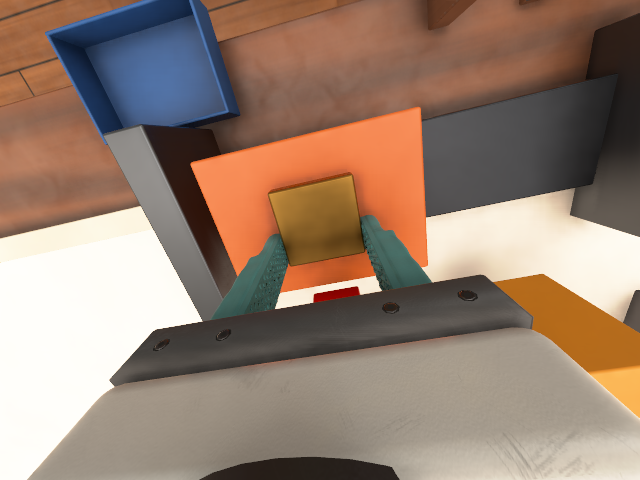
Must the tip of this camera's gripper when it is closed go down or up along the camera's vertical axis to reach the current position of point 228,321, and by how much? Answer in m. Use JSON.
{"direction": "down", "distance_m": 0.028}

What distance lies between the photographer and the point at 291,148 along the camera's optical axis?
0.160 m

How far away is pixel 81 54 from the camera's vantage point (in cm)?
22.2

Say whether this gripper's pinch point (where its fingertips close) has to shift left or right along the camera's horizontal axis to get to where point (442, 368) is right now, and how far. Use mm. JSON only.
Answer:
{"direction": "right", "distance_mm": 21}

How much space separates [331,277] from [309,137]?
11.1 centimetres

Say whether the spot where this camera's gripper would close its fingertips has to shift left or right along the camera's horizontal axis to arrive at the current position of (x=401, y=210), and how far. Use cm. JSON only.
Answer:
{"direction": "right", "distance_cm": 5.8}

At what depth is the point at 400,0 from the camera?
212 millimetres

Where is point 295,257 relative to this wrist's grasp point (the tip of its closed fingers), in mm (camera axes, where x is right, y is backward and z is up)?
(-21, 6, -14)

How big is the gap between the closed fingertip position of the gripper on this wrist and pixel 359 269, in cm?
4.1

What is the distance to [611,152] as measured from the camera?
224 millimetres

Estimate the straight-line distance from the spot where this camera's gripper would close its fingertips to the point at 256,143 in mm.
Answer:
149

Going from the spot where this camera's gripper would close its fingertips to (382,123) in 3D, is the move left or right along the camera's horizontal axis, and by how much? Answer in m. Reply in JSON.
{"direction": "right", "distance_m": 0.038}

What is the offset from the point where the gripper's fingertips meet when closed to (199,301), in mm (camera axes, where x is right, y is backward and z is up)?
(-111, -26, -56)

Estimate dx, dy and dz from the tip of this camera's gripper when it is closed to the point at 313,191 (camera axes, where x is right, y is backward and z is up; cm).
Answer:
(-0.7, 2.6, 3.2)

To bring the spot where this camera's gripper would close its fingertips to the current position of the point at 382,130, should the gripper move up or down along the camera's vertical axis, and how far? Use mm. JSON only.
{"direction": "up", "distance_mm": 71}

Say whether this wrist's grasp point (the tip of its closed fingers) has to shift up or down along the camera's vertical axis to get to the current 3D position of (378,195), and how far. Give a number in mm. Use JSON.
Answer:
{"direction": "up", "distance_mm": 31}

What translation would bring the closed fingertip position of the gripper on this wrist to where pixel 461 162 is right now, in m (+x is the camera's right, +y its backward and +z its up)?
(0.140, -0.052, 0.077)

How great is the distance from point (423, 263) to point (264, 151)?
0.494 ft

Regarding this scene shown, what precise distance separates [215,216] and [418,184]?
152mm

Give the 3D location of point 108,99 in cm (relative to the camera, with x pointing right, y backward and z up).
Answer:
(-21.7, -24.1, 14.4)
